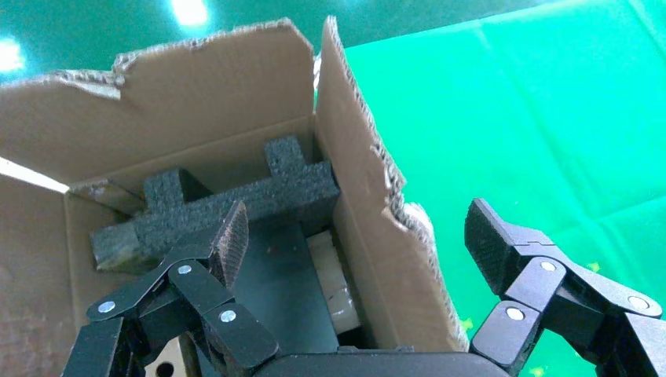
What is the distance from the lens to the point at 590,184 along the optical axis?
47.8cm

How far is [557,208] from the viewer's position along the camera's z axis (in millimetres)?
468

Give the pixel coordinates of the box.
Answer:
(334,279)

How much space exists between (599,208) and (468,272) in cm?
21.2

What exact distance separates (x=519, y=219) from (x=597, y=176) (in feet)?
0.452

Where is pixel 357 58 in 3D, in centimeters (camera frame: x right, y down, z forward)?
(3.6, -20.0, 50.8)

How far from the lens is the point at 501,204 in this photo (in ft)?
1.530

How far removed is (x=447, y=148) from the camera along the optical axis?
1.585 ft

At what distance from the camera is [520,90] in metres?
0.511

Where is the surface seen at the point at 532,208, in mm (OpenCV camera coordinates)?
(274, 22, 467)

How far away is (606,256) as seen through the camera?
1.491 feet

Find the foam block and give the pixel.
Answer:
[220,209]

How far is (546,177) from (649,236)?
0.156 meters

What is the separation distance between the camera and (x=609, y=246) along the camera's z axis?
45.7 centimetres

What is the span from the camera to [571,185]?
1.564 feet

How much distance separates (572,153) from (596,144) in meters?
0.043
